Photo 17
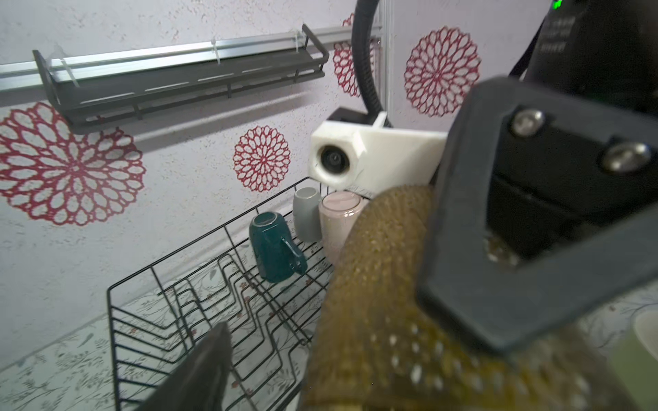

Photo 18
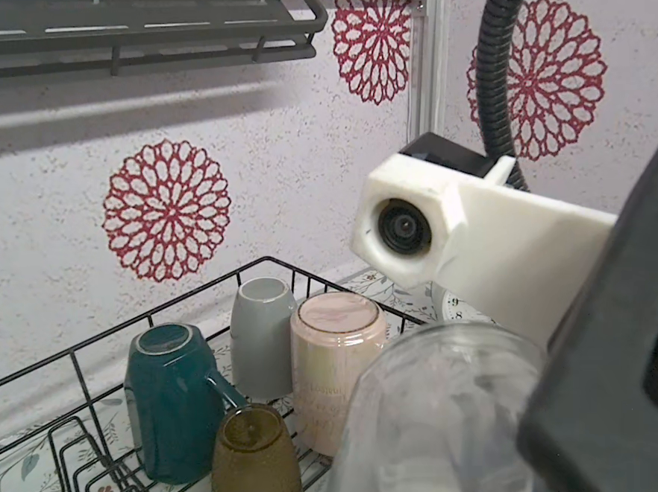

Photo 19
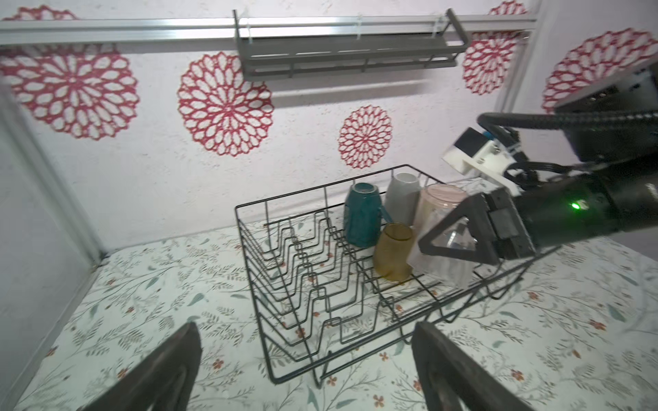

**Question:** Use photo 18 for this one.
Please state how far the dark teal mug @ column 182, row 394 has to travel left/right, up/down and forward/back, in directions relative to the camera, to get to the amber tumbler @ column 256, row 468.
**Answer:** right 64 mm, down 40 mm and back 39 mm

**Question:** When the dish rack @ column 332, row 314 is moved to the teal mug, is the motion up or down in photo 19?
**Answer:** up

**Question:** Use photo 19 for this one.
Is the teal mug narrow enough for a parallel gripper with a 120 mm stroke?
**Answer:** yep

